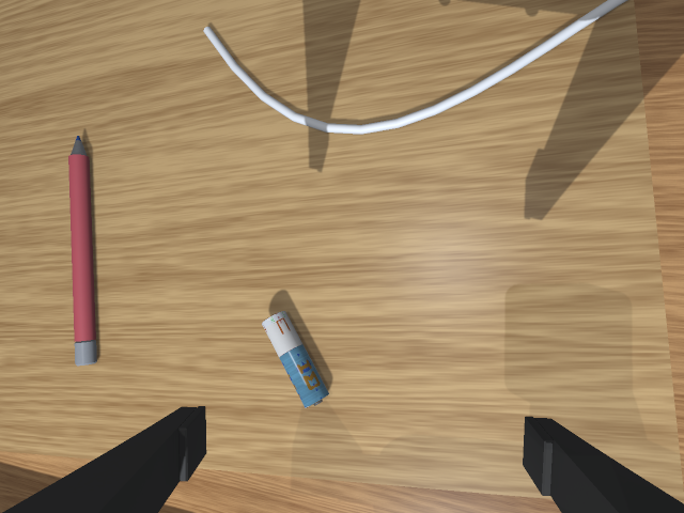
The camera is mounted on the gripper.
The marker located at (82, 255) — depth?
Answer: approximately 281 millimetres
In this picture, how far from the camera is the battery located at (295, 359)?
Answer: approximately 230 millimetres
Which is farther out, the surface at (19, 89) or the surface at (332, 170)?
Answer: the surface at (19, 89)
